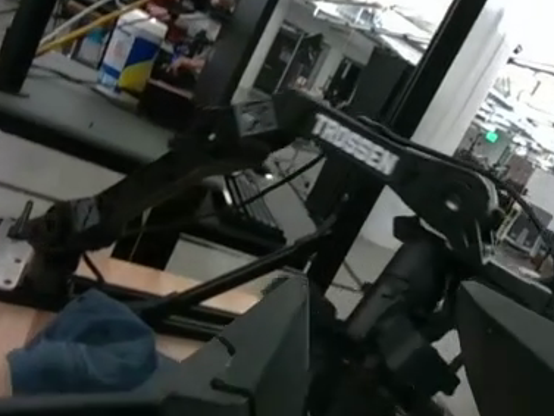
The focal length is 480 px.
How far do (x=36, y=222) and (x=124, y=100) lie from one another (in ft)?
1.992

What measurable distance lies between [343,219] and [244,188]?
0.507m

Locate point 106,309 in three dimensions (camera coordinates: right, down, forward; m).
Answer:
(-0.205, 0.124, 0.613)

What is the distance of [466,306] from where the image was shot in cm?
9.4

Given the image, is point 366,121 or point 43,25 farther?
point 43,25

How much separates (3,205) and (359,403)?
242.3 centimetres

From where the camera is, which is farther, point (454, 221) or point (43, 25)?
point (43, 25)

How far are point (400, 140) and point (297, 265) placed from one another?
367mm

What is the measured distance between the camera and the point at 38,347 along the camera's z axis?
1.823 feet

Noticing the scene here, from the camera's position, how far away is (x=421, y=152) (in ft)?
1.327

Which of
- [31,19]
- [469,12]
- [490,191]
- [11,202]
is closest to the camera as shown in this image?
[490,191]

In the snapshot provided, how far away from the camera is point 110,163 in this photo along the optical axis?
37.23 inches

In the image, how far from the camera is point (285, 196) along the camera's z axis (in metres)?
1.335

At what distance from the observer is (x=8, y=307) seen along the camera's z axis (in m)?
0.645

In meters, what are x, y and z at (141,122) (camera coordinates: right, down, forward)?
(-0.294, -0.189, 1.114)

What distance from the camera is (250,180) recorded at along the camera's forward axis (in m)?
1.263

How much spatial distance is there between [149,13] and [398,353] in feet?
3.469

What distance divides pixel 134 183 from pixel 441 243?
371 millimetres

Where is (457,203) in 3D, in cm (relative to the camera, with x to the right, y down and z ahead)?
(14.8, -0.4, 37.3)

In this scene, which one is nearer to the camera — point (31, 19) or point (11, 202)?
point (31, 19)

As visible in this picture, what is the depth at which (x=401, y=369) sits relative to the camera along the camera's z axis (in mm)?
341

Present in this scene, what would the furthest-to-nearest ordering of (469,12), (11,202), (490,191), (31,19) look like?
(11,202) > (31,19) > (469,12) > (490,191)

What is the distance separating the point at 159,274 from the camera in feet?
2.852
